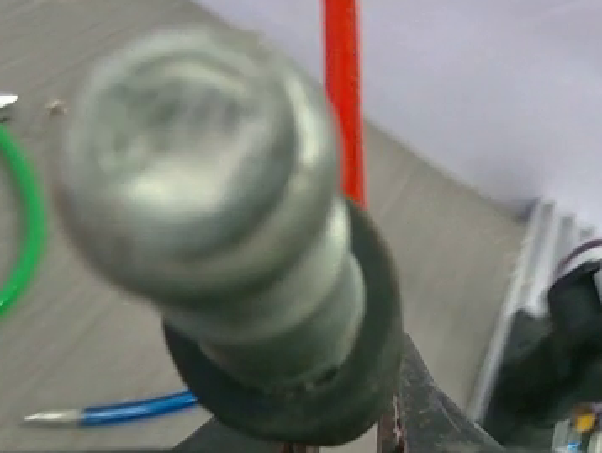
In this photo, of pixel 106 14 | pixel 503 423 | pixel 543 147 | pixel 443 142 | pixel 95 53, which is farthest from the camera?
pixel 443 142

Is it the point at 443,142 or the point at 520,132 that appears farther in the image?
the point at 443,142

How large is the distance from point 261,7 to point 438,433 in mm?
804

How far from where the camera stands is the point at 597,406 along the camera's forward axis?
60.8 centimetres

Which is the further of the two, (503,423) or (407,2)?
(407,2)

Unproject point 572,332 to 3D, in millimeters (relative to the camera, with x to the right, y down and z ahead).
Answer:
(207, 81, 484)

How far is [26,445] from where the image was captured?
40.8cm

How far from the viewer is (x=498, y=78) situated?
2.474 ft

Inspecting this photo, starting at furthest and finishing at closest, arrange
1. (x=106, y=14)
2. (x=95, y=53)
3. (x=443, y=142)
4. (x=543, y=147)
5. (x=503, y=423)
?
(x=443, y=142) > (x=543, y=147) > (x=106, y=14) > (x=95, y=53) > (x=503, y=423)

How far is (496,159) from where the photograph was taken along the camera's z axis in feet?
2.651

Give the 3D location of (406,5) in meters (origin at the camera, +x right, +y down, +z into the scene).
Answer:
(0.120, -0.248, 0.754)

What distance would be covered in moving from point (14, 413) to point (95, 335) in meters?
0.076

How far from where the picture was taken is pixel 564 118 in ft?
2.445

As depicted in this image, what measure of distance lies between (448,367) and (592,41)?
0.386 m

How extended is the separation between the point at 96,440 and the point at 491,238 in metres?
0.473

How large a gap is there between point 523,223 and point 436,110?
17.3cm

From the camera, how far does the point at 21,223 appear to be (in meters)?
0.512

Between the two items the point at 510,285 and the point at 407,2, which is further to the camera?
the point at 407,2

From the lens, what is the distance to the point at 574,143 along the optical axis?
0.756 meters

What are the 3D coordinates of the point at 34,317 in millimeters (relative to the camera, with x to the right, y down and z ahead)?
(-183, 63, 466)

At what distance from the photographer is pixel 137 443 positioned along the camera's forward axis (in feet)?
1.421

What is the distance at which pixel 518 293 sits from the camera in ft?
2.217

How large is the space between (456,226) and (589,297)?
240 mm
